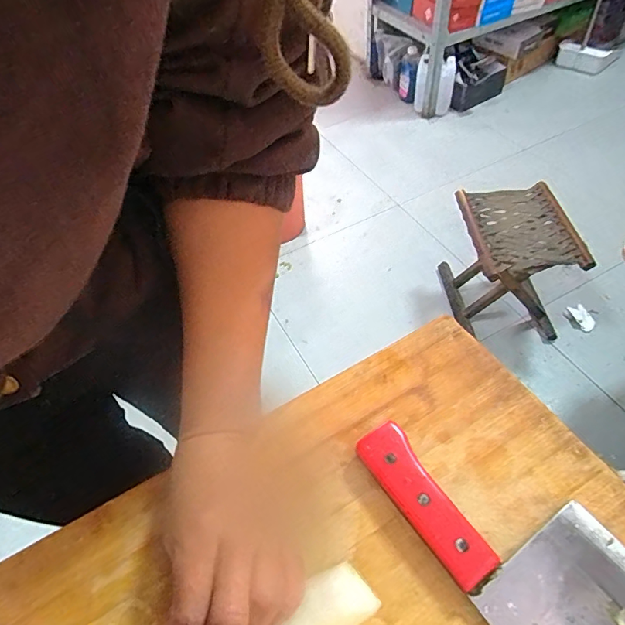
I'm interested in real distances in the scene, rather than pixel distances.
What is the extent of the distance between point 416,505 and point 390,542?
0.028m

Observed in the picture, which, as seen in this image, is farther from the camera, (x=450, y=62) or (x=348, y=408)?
(x=450, y=62)

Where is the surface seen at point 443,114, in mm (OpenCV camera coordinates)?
(531, -800, 1860)

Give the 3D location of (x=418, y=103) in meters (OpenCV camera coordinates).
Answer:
(0.429, -0.850, 1.865)

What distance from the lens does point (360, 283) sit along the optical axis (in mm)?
1420

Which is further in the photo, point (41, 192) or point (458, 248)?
point (458, 248)

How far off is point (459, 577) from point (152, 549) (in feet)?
0.585

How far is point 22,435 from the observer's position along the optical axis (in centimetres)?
45.9

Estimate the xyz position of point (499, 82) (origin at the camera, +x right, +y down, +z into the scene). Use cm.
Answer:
(74.8, -92.2, 184.0)

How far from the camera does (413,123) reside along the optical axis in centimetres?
190.4

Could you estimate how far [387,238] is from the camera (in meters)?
1.507

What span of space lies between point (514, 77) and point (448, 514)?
2214mm

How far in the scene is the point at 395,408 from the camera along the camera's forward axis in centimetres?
32.1

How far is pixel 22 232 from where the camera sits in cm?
13.1

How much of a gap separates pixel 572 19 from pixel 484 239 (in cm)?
152.0

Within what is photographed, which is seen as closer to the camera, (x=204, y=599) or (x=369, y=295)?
(x=204, y=599)

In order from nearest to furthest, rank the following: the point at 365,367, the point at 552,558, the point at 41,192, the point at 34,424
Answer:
the point at 41,192 → the point at 552,558 → the point at 365,367 → the point at 34,424

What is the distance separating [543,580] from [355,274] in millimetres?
1226

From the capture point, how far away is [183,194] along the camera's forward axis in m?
0.257

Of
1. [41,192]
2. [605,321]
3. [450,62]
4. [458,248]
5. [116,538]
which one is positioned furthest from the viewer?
[450,62]

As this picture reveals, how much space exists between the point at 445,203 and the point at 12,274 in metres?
1.487

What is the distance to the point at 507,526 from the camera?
0.269m

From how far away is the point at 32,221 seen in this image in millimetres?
131
